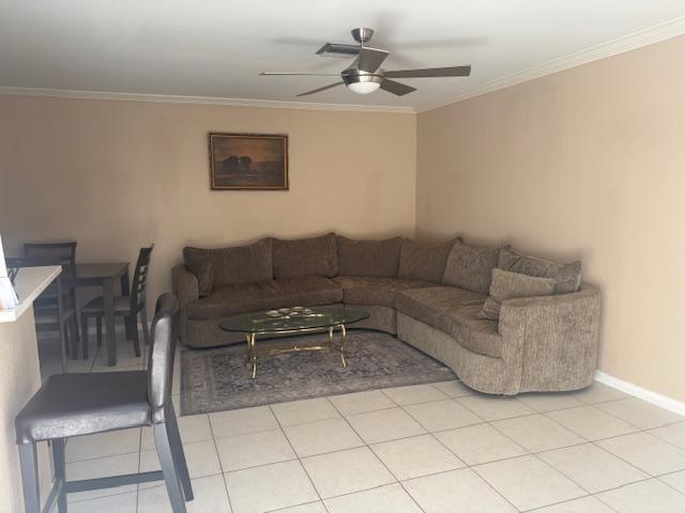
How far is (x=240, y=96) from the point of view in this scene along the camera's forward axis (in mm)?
5105

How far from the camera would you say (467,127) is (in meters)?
5.16

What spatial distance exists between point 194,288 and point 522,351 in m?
2.82

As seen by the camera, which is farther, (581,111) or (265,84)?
(265,84)

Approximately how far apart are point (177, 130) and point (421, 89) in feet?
8.13

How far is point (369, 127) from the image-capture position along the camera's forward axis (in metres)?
5.93

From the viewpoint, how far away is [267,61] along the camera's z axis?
12.3ft

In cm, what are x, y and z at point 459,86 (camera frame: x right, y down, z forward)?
(110, -160, 475)

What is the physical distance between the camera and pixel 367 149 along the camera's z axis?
595cm

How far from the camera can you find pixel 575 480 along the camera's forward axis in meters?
2.46

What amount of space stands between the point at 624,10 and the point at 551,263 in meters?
1.73

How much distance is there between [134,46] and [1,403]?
97.8 inches

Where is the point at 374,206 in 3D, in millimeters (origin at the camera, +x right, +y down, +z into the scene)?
(377, -594, 6055)

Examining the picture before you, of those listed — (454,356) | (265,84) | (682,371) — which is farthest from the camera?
(265,84)

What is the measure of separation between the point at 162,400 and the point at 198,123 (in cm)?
399

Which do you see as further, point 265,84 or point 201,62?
point 265,84

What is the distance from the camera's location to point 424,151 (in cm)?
598

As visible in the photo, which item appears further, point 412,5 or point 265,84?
point 265,84

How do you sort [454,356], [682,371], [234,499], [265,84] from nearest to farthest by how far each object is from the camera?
[234,499] → [682,371] → [454,356] → [265,84]

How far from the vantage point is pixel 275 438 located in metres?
2.92

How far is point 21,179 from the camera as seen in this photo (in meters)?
4.75

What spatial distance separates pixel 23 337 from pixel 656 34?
382 cm

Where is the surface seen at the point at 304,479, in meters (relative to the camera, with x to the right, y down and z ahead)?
(-0.19, 1.10, 2.51)
